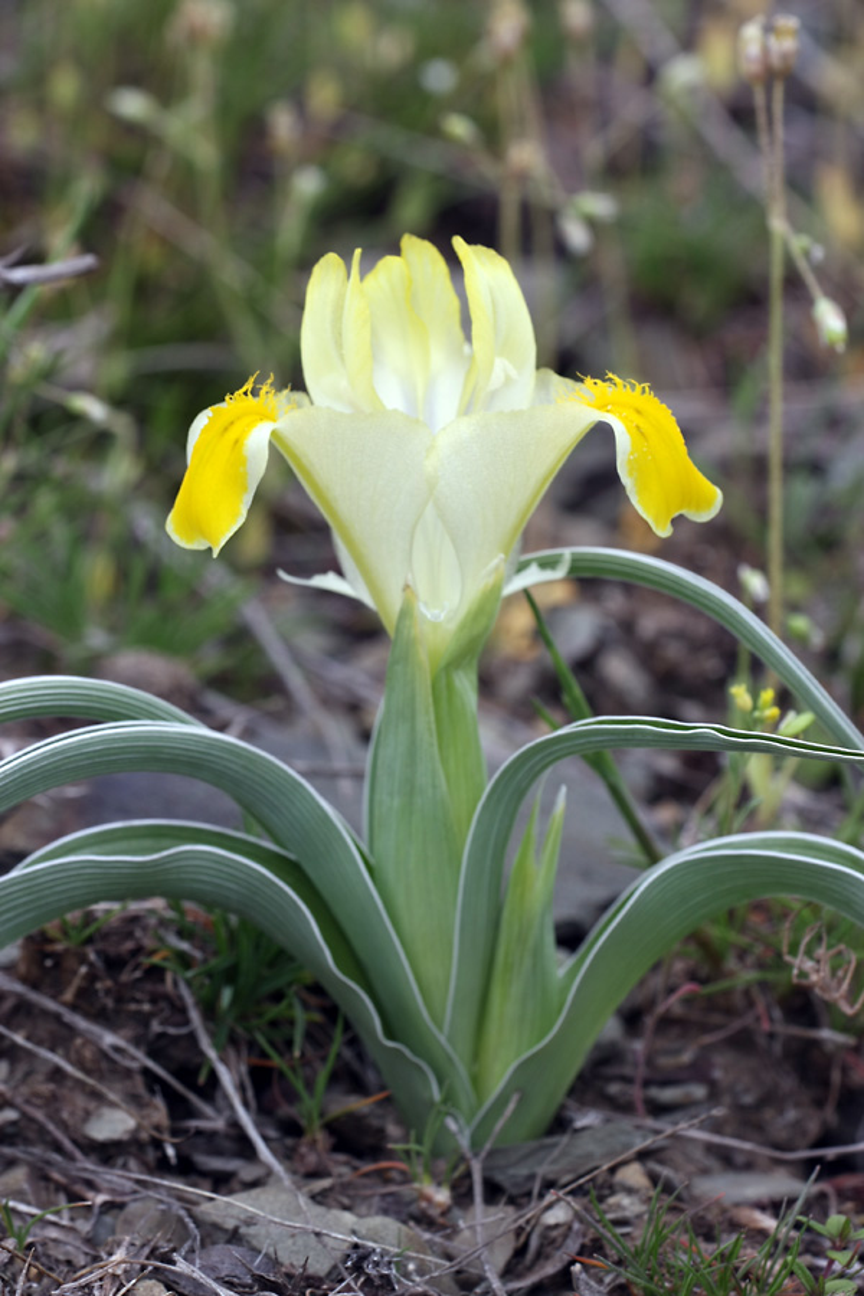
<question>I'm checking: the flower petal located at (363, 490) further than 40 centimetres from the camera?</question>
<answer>No.</answer>
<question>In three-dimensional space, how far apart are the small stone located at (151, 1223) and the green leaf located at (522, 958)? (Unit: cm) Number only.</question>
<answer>5.3</answer>
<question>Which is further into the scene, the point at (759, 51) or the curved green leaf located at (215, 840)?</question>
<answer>point at (759, 51)</answer>
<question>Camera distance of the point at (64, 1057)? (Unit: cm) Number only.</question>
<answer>22.6</answer>
